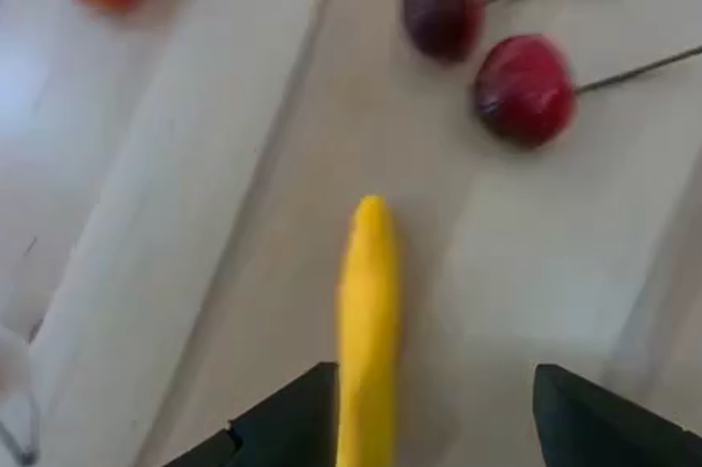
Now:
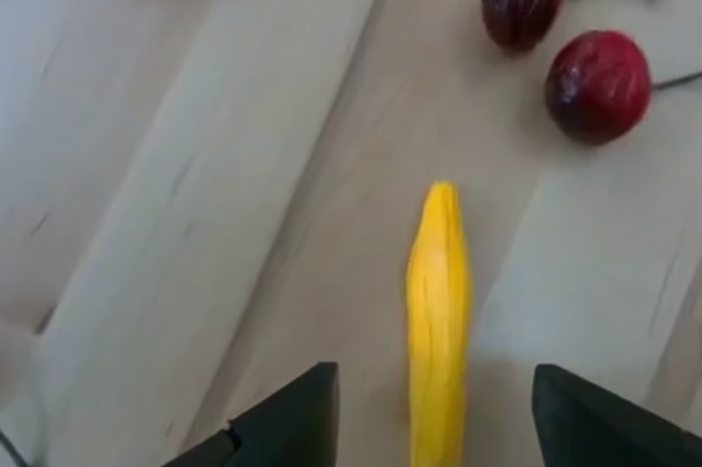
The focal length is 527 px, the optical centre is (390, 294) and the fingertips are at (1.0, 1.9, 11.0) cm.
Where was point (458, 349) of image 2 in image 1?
[385, 356]
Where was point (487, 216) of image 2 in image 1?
[423, 223]
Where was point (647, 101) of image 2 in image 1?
[572, 105]
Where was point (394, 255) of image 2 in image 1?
[333, 266]
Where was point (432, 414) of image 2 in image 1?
[359, 418]
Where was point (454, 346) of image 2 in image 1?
[383, 353]
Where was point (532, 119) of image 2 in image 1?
[469, 125]
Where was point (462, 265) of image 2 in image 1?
[392, 275]
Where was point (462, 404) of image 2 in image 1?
[393, 409]
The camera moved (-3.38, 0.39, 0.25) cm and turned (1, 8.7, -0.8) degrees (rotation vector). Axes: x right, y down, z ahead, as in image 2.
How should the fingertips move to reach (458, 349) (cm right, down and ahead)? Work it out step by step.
Same point in image 1: (385, 356)
Lens distortion: small
With the camera's turn undone = (385, 356) rotated by (-1, -8.7, 0.8) degrees = (303, 366)
Disparity in x = 303 - 458 = -155 px
Pixels from centre = 303 - 390 = -87 px
Depth = (focal length * move right - pixels from centre * move ahead) / disparity = (527 * (-3.38) - (-87) * 0.25) / (-155) = (-1781.26 - (-21.75)) / (-155) = -1759.51 / (-155) = 11.4 cm
Right of the camera = (x - centre x) * depth / focal length = (458 - 390) * 11.4 / 527 = 1.5 cm
Down from the camera = (y - centre y) * depth / focal length = (349 - 294) * 11.4 / 527 = 1.2 cm
From the fingertips = (right, down, depth) - fingertips = (1.5, 1.2, 11.4) - (1.0, 1.9, 11.0) = (0.5, -0.7, 0.4) cm
Between the fingers? maybe
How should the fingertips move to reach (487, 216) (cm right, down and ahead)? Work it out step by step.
Same point in image 1: (423, 223)
Lens distortion: small
With the camera's turn undone = (423, 223) rotated by (-1, -8.7, 0.8) degrees = (344, 232)
Disparity in x = 344 - 487 = -143 px
Pixels from centre = 344 - 390 = -46 px
Depth = (focal length * move right - pixels from centre * move ahead) / disparity = (527 * (-3.38) - (-46) * 0.25) / (-143) = (-1781.26 - (-11.5)) / (-143) = -1769.76 / (-143) = 12.4 cm
Right of the camera = (x - centre x) * depth / focal length = (487 - 390) * 12.4 / 527 = 2.3 cm
Down from the camera = (y - centre y) * depth / focal length = (216 - 294) * 12.4 / 527 = -1.8 cm
From the fingertips = (right, down, depth) - fingertips = (2.3, -1.8, 12.4) - (1.0, 1.9, 11.0) = (1.3, -3.7, 1.4) cm
Between the fingers? no
